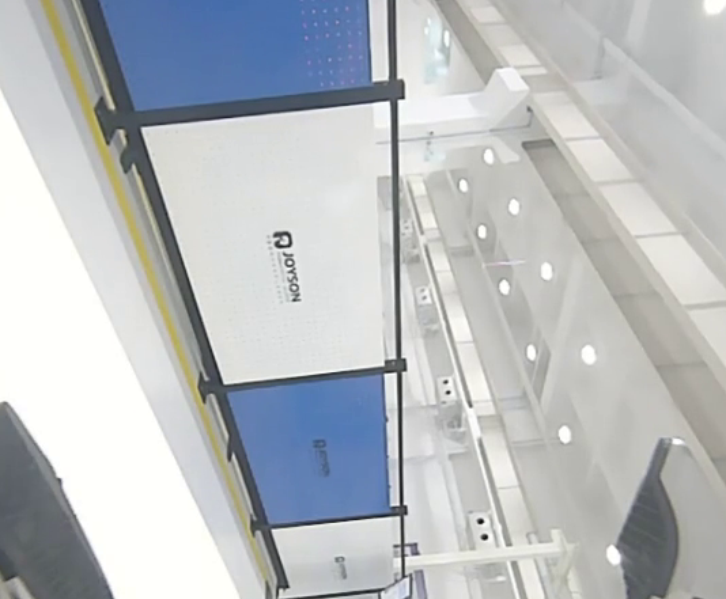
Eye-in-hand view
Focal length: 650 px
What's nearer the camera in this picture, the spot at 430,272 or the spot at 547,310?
The spot at 547,310.

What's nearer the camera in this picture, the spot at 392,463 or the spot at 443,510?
The spot at 392,463.

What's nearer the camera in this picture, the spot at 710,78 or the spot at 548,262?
The spot at 710,78.

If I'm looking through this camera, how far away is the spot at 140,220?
238 cm.

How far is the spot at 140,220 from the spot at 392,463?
165 cm.

